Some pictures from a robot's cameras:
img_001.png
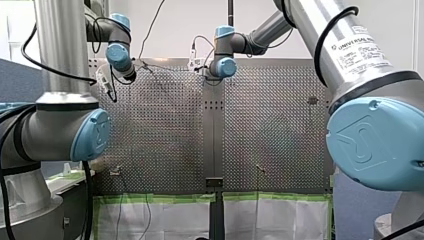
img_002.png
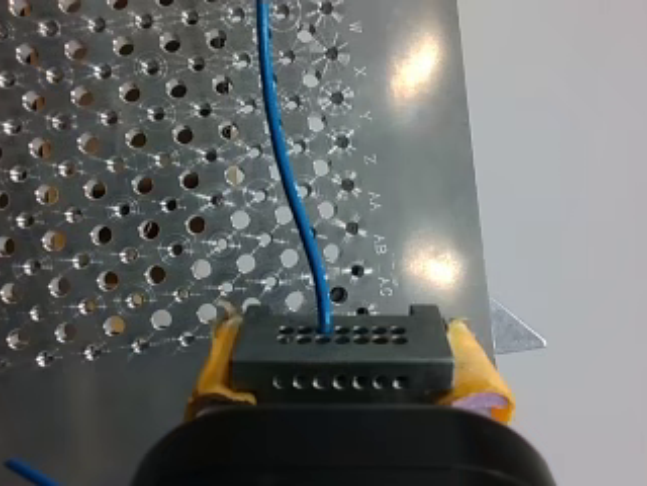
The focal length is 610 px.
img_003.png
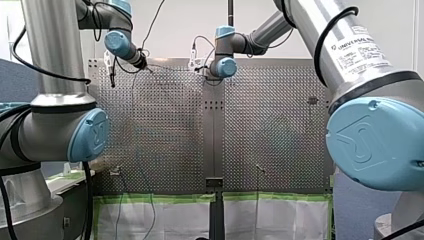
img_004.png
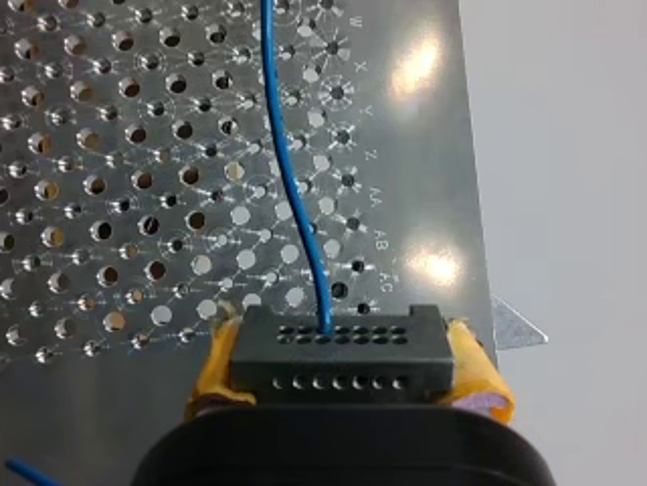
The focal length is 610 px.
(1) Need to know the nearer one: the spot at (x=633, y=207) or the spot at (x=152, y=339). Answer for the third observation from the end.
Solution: the spot at (x=152, y=339)
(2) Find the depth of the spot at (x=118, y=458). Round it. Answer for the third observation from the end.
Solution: 11 inches
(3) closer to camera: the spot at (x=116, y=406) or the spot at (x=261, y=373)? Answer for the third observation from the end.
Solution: the spot at (x=261, y=373)
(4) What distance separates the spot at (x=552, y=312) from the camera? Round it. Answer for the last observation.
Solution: 12 inches
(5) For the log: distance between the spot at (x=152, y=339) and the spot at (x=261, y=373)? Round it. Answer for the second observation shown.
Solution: 7 inches
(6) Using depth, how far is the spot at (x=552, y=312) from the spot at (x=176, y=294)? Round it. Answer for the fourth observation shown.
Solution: 7 inches
